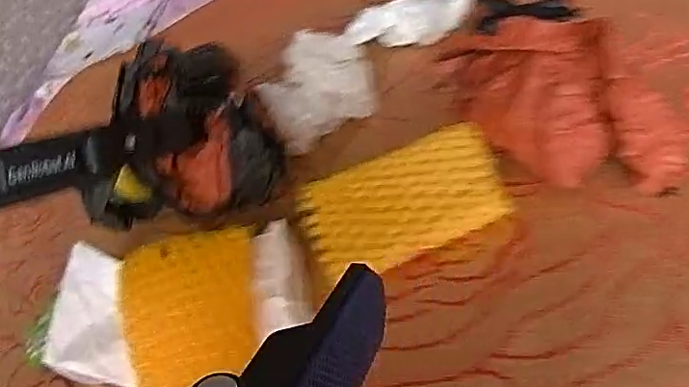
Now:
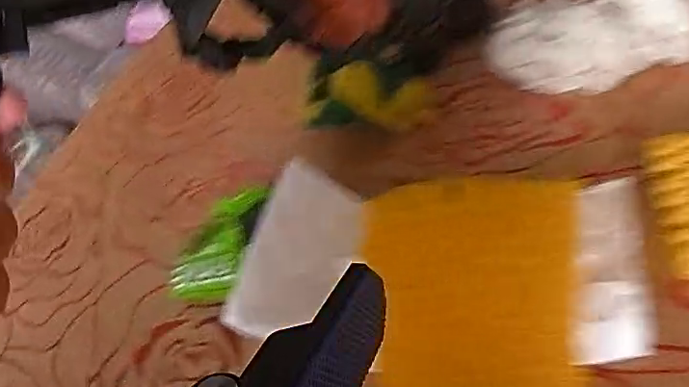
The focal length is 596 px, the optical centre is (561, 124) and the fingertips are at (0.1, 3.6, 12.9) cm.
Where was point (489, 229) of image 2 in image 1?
[188, 271]
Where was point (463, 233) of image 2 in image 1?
[173, 276]
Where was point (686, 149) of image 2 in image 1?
[324, 189]
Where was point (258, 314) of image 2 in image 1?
[64, 355]
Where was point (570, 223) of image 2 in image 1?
[247, 260]
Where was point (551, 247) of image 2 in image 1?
[228, 279]
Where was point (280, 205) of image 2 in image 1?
[71, 276]
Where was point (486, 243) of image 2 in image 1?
[187, 281]
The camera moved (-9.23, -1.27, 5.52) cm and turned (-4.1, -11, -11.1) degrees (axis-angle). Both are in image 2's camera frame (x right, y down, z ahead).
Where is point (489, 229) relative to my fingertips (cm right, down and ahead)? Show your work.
Match in image 1: (188, 271)
Lens distortion: too large to triangulate
Estimated depth ≈ 16.6 cm
Right of the camera = (x - centre x) × depth / focal length = (489 - 561) × 16.6 / 596 = -2.0 cm
Down from the camera = (y - centre y) × depth / focal length = (229 - 124) × 16.6 / 596 = 2.9 cm
From the fingertips = (right, down, depth) - fingertips = (-2.0, 2.9, 16.6) - (0.1, 3.6, 12.9) = (-2.1, -0.7, 3.7) cm
Between the fingers? no
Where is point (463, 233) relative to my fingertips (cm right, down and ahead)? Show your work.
Match in image 1: (173, 276)
Lens distortion: too large to triangulate
Estimated depth ≈ 16.5 cm
Right of the camera = (x - centre x) × depth / focal length = (463 - 561) × 16.5 / 596 = -2.7 cm
Down from the camera = (y - centre y) × depth / focal length = (233 - 124) × 16.5 / 596 = 3.0 cm
From the fingertips = (right, down, depth) - fingertips = (-2.7, 3.0, 16.5) - (0.1, 3.6, 12.9) = (-2.8, -0.6, 3.6) cm
Between the fingers? no
